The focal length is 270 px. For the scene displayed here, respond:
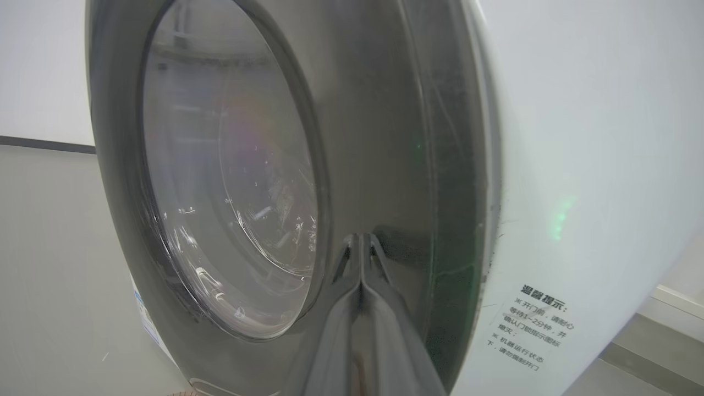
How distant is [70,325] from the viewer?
21.20 inches

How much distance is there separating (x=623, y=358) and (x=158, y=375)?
3.695 feet

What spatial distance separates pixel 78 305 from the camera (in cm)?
58.3

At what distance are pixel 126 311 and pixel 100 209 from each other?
47.3cm

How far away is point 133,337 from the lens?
55.0cm

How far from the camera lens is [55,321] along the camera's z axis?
53.7 cm

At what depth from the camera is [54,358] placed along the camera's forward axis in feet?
1.55

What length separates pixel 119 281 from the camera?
0.67 meters

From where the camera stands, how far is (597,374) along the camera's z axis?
0.68 metres

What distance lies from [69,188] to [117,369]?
795 mm

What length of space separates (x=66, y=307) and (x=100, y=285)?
3.12 inches

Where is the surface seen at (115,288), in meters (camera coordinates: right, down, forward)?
(-0.576, 0.228, 0.647)

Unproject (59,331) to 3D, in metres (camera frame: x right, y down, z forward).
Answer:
(-0.593, 0.280, 0.521)

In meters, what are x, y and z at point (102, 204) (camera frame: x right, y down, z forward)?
(-0.839, 0.031, 0.894)

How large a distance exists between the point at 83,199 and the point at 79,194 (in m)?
0.04

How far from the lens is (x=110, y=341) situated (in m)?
0.53

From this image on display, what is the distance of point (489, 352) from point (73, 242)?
1047 millimetres

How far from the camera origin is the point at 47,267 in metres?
0.65
